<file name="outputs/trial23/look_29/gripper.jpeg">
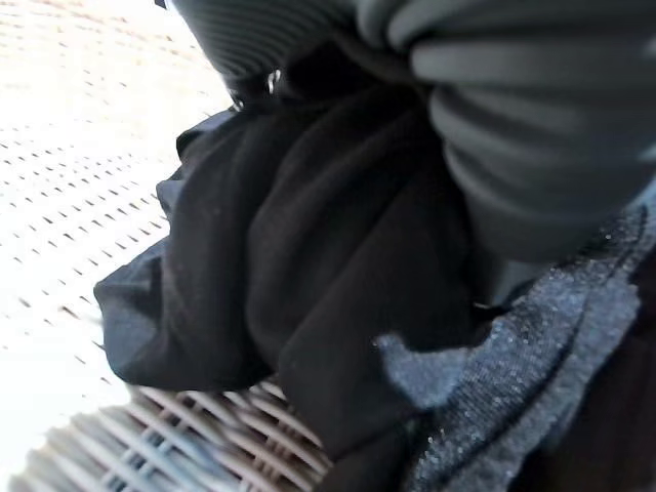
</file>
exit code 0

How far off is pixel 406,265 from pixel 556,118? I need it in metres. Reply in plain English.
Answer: Straight-line distance, pixel 556,118 to pixel 406,265: 0.036 metres.
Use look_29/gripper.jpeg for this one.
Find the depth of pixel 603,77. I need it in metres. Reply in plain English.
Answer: Pixel 603,77 sits 0.043 metres from the camera.
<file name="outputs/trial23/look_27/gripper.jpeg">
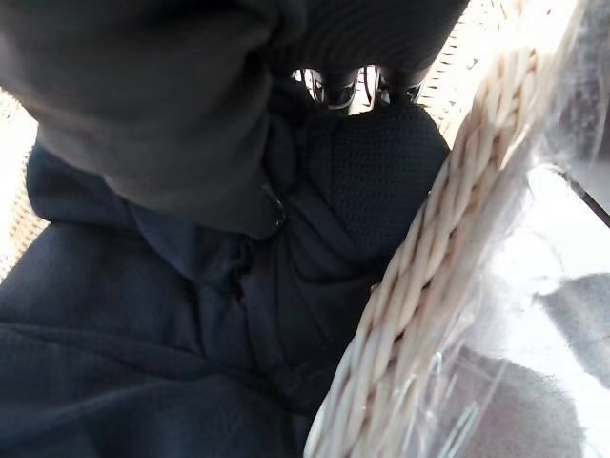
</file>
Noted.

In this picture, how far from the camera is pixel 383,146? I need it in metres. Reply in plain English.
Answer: The range from the camera to pixel 383,146 is 0.098 metres.
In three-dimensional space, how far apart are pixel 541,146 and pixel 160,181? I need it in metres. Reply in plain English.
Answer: Measured in 3D, the distance from pixel 541,146 to pixel 160,181 is 0.178 metres.
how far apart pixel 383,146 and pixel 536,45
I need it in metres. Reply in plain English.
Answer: From pixel 383,146 to pixel 536,45 it is 0.127 metres.
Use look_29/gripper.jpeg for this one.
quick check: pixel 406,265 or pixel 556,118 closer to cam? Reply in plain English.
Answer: The nearer to the camera, of pixel 406,265 and pixel 556,118, is pixel 556,118.
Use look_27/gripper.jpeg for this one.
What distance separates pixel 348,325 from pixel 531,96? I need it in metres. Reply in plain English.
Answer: The estimated distance from pixel 531,96 to pixel 348,325 is 0.142 metres.
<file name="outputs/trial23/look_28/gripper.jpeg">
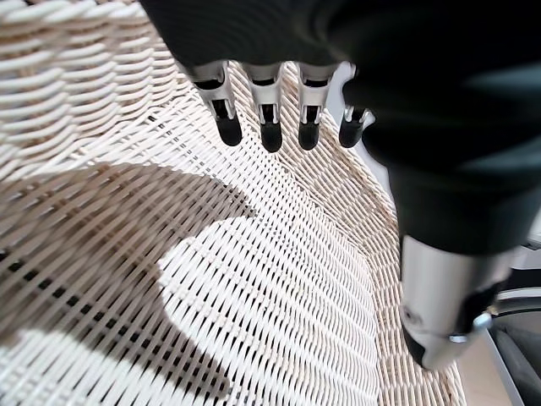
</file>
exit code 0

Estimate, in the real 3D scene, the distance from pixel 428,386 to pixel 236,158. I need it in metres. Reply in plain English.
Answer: Pixel 428,386 and pixel 236,158 sit about 0.242 metres from each other.
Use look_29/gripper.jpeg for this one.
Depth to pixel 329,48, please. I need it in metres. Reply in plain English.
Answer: Measured from the camera, pixel 329,48 is 0.069 metres away.
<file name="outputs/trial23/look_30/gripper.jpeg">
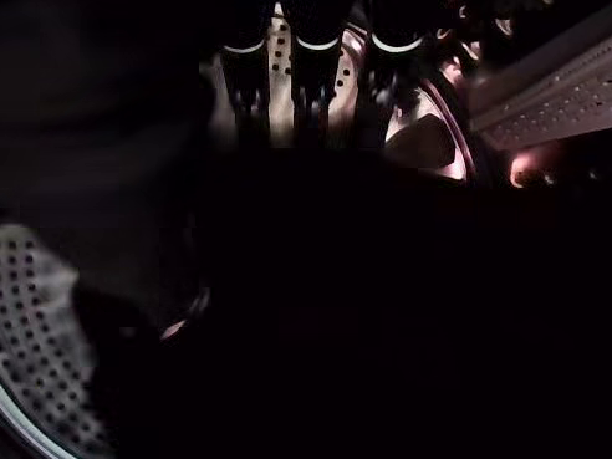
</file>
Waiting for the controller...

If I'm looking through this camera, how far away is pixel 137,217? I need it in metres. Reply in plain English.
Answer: Measured from the camera, pixel 137,217 is 0.101 metres away.
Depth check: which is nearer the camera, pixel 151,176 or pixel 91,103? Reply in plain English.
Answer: Between pixel 151,176 and pixel 91,103, the one closer to the camera is pixel 91,103.
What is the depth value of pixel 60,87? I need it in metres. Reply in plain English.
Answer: Pixel 60,87 sits 0.066 metres from the camera.
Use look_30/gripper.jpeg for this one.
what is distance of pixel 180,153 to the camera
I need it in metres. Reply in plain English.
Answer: In camera coordinates, pixel 180,153 has a depth of 0.096 metres.
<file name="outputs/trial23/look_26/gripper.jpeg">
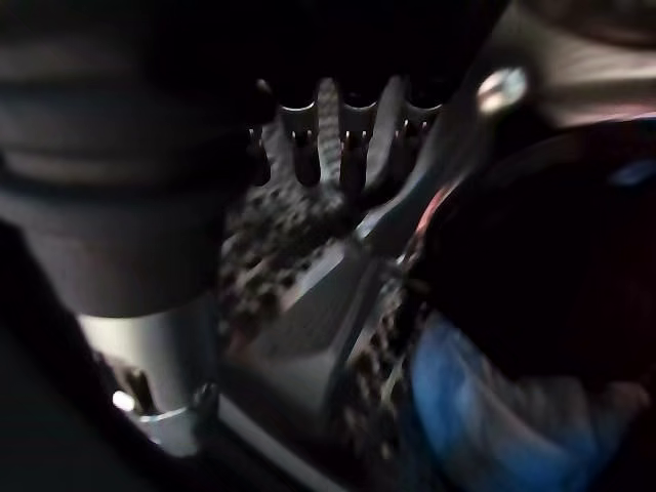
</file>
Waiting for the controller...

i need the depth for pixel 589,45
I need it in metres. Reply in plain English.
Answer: Seen from the camera, pixel 589,45 lies at a depth of 0.158 metres.
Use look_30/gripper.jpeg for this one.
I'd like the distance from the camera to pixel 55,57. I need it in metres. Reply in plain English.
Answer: In camera coordinates, pixel 55,57 has a depth of 0.061 metres.
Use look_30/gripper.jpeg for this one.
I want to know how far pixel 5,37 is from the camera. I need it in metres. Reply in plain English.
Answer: Pixel 5,37 is at a depth of 0.055 metres.
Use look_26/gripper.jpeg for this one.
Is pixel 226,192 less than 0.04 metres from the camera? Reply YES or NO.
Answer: NO.
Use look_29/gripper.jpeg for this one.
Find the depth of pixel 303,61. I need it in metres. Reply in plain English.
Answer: Pixel 303,61 appears at a camera distance of 0.073 metres.
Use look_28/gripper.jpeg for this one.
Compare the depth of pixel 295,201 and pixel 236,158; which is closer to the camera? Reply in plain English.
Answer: Of pixel 295,201 and pixel 236,158, the shallower in depth is pixel 236,158.
